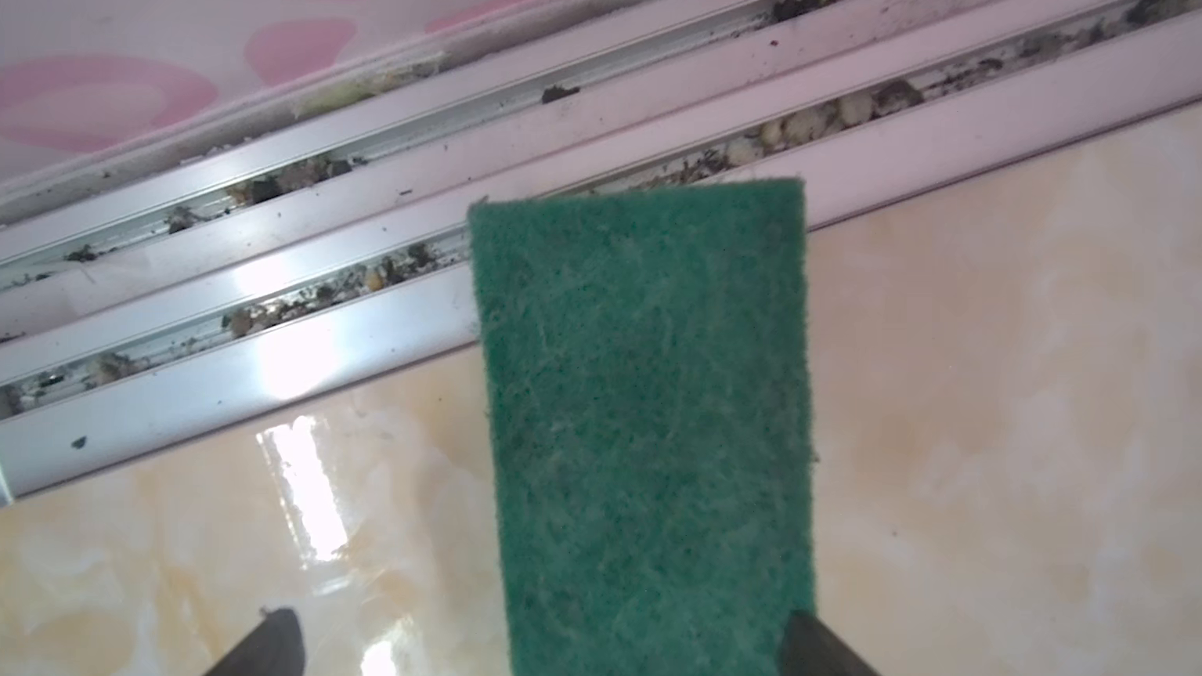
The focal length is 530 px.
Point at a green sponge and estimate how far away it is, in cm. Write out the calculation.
Position in the image: (642, 296)
Edge pixels: (497, 482), (810, 457)
Span in the image = √((810 - 497)² + (482 - 457)²) = 314 px
Physical span ≈ 6.8 cm
Distance = focal length × physical span / span in the image = 530 × 6.8 / 314 = 11.5 cm
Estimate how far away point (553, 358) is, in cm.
11.0
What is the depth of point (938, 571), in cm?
13.6
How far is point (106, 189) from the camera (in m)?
0.175
